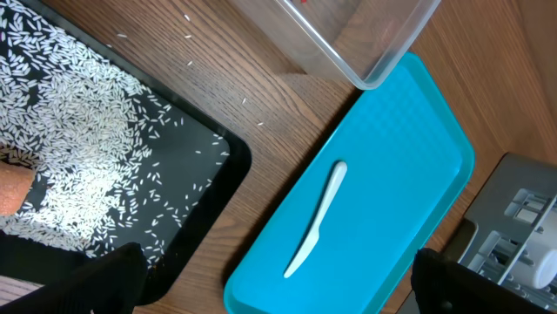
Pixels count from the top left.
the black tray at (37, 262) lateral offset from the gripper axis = 20.2 cm to the left
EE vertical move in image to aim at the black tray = down
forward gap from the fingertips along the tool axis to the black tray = 10.1 cm
